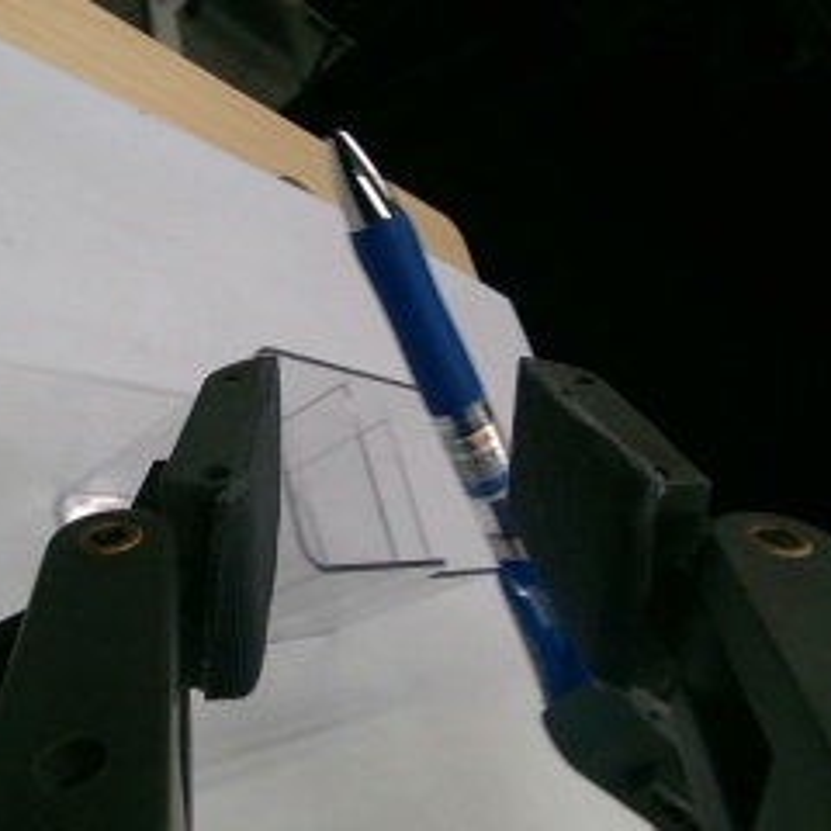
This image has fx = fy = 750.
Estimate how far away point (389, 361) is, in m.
0.46
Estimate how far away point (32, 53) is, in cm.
36.7
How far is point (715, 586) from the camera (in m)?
0.07
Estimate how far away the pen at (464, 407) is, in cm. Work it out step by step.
Real span: about 1.1 cm
Edges: (434, 421), (485, 399)
Span in pixels = sqrt((485 - 434)^2 + (421 - 399)^2) = 56 px
Distance from the camera = focal length * real span / span in pixels = 750 * 1.1 / 56 = 14.7 cm
